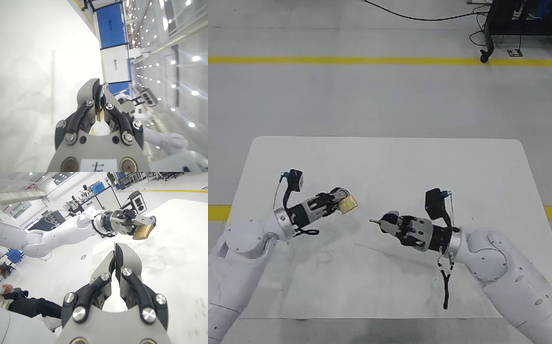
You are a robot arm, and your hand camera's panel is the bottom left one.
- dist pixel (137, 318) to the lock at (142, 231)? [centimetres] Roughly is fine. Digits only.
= 18
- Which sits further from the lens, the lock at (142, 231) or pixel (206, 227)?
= pixel (206, 227)
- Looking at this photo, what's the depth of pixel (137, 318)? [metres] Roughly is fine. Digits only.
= 0.06
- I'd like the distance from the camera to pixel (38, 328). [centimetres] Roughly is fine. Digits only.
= 30
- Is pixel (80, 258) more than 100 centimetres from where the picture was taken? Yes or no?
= Yes
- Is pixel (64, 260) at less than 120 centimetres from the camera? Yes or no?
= No
